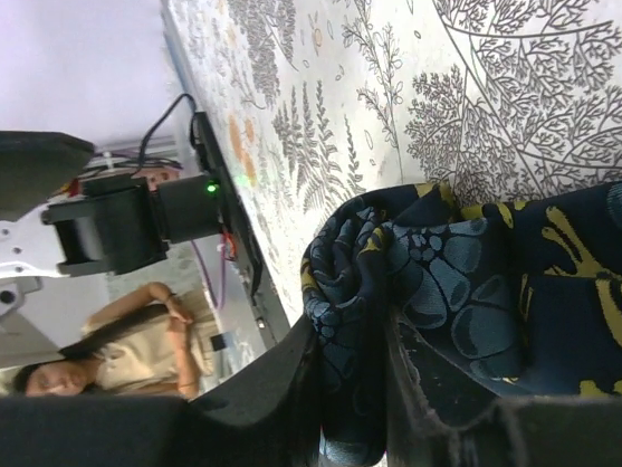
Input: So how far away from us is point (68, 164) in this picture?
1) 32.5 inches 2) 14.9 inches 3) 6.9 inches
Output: 3)
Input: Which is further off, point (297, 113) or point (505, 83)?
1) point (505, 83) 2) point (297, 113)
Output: 2)
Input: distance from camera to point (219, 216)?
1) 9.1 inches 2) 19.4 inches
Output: 2)
